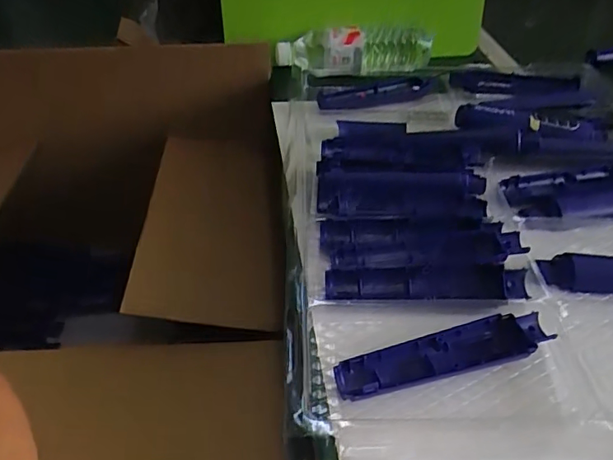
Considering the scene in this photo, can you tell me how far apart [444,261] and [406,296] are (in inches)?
1.86

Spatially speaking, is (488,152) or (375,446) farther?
(488,152)

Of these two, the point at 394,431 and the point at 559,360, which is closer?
the point at 394,431

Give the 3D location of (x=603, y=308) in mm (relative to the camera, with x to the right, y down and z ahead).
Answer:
(255, 68, 443)

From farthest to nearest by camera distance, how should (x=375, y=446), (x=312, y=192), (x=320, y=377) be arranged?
(x=312, y=192) → (x=320, y=377) → (x=375, y=446)

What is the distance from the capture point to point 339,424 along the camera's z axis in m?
0.333

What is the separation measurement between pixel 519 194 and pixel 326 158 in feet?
0.689

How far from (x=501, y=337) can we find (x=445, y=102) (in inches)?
16.58

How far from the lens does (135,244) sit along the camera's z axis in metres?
1.025

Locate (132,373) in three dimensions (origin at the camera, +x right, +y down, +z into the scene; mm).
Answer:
(-191, 157, 565)

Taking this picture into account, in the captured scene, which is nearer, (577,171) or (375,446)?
(375,446)

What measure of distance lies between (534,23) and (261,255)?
2.409 ft

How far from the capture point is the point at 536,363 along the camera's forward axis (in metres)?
0.401

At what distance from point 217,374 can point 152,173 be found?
19.76 inches

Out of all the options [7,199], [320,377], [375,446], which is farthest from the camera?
[7,199]

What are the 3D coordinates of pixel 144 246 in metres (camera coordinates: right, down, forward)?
(-0.313, 0.031, 0.998)

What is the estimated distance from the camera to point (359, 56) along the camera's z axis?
0.765m

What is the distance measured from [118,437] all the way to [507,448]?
1.364ft

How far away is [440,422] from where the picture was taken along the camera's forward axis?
344 mm

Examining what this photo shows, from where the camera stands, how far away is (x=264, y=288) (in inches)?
39.19

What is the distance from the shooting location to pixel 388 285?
1.460 feet

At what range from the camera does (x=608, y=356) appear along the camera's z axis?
0.405 m

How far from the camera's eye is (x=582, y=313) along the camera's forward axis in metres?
0.438
